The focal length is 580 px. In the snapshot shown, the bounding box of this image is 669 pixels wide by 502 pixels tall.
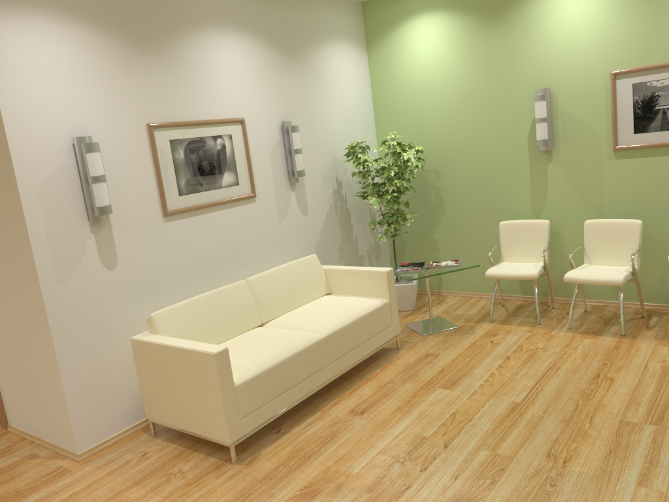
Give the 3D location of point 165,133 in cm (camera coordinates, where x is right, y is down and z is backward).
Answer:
(-128, -90, -441)

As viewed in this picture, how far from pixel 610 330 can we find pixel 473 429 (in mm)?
2054

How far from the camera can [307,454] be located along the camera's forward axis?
3610 millimetres

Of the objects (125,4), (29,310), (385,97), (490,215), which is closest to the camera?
(29,310)

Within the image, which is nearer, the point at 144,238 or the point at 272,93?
the point at 144,238

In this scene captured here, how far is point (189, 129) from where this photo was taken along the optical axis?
180 inches

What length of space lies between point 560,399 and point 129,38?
3921mm

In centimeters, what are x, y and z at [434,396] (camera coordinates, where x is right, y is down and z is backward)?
(72, 105, -417)

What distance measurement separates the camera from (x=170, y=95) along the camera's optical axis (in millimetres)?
4441

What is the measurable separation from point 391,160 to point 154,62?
311cm

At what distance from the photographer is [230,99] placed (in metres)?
4.92

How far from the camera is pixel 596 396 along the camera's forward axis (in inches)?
153

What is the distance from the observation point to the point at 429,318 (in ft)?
18.5

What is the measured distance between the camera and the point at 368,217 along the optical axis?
6.61 metres

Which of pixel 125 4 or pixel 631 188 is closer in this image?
pixel 125 4

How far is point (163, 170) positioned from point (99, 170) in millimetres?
627

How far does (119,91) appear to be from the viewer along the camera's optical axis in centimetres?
410

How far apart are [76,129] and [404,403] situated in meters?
2.92

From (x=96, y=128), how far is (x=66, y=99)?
0.26m

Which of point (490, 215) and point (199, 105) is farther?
point (490, 215)

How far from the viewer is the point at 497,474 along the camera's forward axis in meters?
3.16

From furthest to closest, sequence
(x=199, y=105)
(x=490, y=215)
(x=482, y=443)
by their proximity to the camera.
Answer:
1. (x=490, y=215)
2. (x=199, y=105)
3. (x=482, y=443)

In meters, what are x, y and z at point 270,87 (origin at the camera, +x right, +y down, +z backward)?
(-0.59, -1.49, -5.31)
